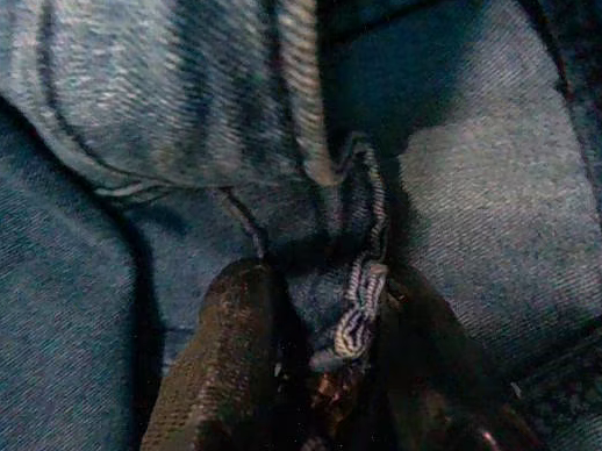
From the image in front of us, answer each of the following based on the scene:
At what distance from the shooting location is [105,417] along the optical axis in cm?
9.4

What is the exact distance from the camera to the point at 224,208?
9.8 cm

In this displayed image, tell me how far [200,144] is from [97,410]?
2.53 inches

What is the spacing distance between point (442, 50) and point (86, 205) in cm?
7.8

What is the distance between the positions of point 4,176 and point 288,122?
0.066m

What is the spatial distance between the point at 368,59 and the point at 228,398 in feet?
0.223

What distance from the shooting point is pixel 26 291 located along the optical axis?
0.096 metres

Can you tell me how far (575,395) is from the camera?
90 mm

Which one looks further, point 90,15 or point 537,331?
point 537,331

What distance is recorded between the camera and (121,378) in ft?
0.318

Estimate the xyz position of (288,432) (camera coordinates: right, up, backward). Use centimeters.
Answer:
(-0.2, -3.8, -8.4)

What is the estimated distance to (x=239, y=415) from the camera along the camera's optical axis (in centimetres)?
5.9

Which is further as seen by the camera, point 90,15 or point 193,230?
point 193,230

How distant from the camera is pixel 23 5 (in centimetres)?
6.3

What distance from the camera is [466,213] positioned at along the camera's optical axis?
0.093m

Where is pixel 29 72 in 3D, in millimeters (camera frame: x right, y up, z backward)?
(-38, 22, -65)

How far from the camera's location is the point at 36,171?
0.093 meters

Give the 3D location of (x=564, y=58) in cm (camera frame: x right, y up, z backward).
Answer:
(4.7, 3.0, -8.7)

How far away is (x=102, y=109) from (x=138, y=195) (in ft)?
0.122
